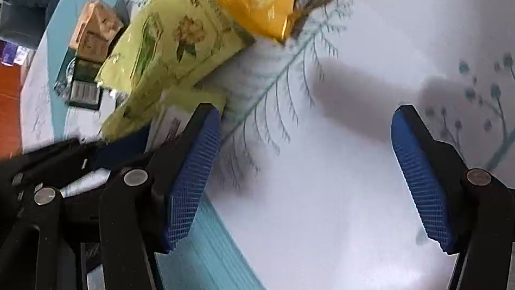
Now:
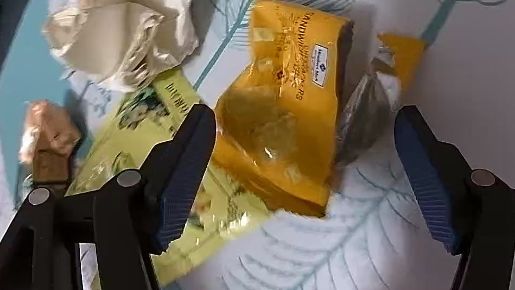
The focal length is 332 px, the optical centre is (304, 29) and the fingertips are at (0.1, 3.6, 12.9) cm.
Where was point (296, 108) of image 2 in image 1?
out of view
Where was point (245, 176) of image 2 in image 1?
[238, 14]
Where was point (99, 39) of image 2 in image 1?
out of view
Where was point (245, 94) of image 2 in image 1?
out of view
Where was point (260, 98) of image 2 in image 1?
out of view
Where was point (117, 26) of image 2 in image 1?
out of view
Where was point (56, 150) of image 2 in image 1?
[101, 33]
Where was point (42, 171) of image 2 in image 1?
[86, 50]
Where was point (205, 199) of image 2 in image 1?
[200, 34]
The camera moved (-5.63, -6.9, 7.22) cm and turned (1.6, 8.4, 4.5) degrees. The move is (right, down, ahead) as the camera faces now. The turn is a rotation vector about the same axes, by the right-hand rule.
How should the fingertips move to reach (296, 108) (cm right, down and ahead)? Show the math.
Match in image 1: out of view, so can't triangulate
Depth ≈ 13.5 cm
Right of the camera = (x - centre x) * depth / focal length = (296 - 304) * 13.5 / 332 = -0.3 cm
Down from the camera = (y - centre y) * depth / focal length = (108 - 29) * 13.5 / 332 = 3.2 cm
Offset = (right, down, depth) - fingertips = (-0.3, 3.2, 13.5) - (0.1, 3.6, 12.9) = (-0.4, -0.4, 0.6) cm
Would the fingertips close on that exact spot? maybe
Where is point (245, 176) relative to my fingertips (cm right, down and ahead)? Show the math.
Match in image 1: (238, 14)
Lens distortion: too large to triangulate
Depth ≈ 13.8 cm
Right of the camera ≈ -2.7 cm
Down from the camera ≈ 6.7 cm
Offset = (right, down, depth) - fingertips = (-2.7, 6.7, 13.8) - (0.1, 3.6, 12.9) = (-2.8, 3.1, 0.9) cm
Would the fingertips close on that exact spot? no
